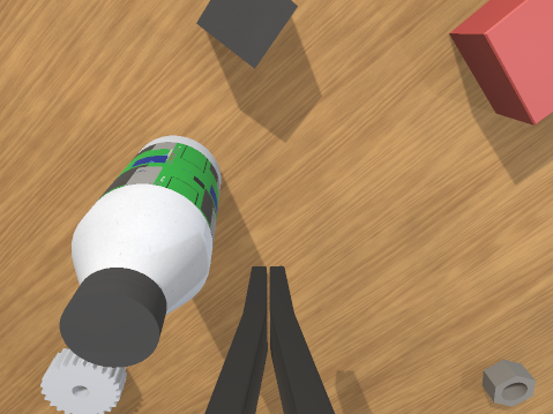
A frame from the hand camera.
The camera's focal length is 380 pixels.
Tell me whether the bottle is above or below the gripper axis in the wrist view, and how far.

up by 1.8 centimetres

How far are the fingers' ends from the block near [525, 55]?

approx. 16.8 centimetres

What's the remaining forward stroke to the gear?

approx. 7.8 centimetres

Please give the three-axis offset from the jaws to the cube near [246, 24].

left by 1.1 centimetres, then up by 8.7 centimetres, then forward by 8.0 centimetres

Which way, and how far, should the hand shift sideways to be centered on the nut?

right by 19.5 centimetres

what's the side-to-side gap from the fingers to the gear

left by 13.4 centimetres

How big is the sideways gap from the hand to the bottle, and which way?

left by 4.3 centimetres

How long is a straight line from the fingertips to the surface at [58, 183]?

approx. 16.6 centimetres

